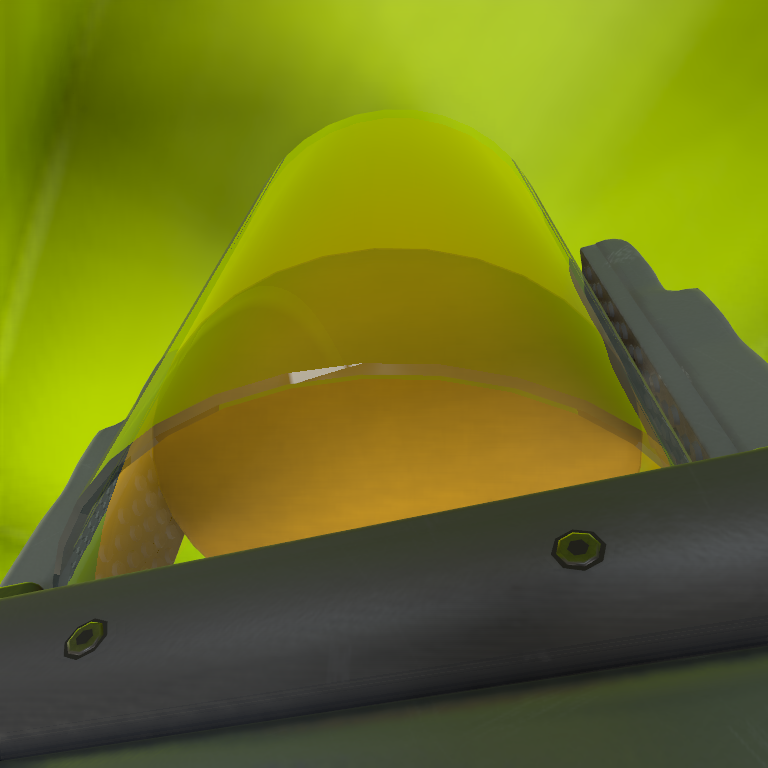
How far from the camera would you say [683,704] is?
46mm

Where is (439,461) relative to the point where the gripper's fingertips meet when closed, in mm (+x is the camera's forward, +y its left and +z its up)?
(-37, -8, -25)

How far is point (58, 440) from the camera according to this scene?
29.1 cm

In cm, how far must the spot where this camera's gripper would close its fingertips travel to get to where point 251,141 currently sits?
10.6

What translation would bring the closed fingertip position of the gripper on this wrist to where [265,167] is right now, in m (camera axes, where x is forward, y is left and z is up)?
(0.070, 0.042, 0.062)

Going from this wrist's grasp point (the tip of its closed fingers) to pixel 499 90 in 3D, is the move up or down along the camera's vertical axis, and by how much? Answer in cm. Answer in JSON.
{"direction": "up", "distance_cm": 8.2}

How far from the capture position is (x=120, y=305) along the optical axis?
0.26 metres

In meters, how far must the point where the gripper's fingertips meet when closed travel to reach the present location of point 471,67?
0.11

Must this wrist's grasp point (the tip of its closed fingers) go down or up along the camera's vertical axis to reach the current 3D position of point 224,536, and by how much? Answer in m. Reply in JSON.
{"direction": "down", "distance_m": 0.041}

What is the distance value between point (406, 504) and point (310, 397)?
29 mm

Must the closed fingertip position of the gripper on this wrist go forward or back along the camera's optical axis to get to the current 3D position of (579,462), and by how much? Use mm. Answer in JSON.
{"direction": "back", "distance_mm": 38}

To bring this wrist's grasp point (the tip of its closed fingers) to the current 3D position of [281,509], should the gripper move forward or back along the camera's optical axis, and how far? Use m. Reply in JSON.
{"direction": "back", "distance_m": 0.030}

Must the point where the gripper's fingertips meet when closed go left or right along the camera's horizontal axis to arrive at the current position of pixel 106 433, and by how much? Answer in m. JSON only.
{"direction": "left", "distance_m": 0.057}

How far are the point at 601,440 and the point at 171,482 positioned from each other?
0.255ft

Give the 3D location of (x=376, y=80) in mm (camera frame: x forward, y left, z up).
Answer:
(211, 2, 97)

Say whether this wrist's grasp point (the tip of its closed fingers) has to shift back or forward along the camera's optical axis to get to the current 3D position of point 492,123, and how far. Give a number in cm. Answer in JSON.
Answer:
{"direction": "forward", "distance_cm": 6.2}

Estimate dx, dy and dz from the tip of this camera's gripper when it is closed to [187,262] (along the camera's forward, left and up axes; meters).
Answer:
(0.090, 0.074, 0.033)

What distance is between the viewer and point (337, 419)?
114 mm

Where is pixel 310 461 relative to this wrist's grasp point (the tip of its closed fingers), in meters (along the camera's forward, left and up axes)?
(-0.037, 0.015, -0.025)

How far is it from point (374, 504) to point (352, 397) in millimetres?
24
